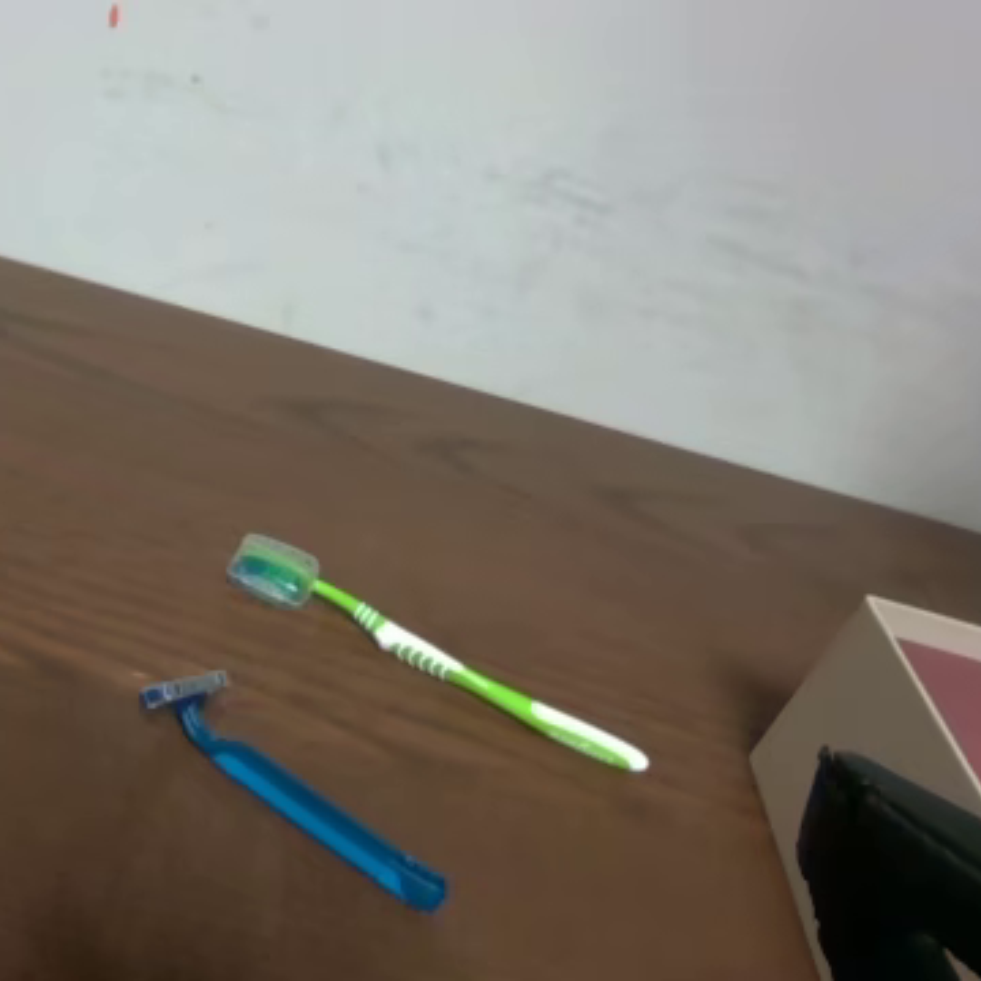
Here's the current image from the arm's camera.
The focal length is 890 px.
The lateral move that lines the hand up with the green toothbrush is 36 mm to the left.
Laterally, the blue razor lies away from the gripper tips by 8 mm to the right.
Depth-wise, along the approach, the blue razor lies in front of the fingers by 128 mm.
